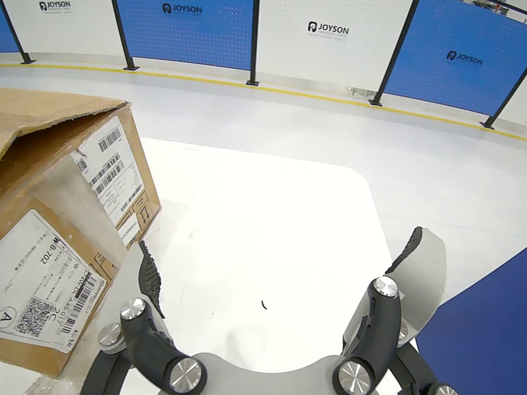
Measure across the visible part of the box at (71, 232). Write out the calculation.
Real size: about 25.7 cm
Edge pixels: (71, 94), (71, 348)
Size in pixels = 348 - 94 = 254 px
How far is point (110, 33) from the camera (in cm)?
243.1
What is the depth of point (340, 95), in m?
2.65
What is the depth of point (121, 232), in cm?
28.8
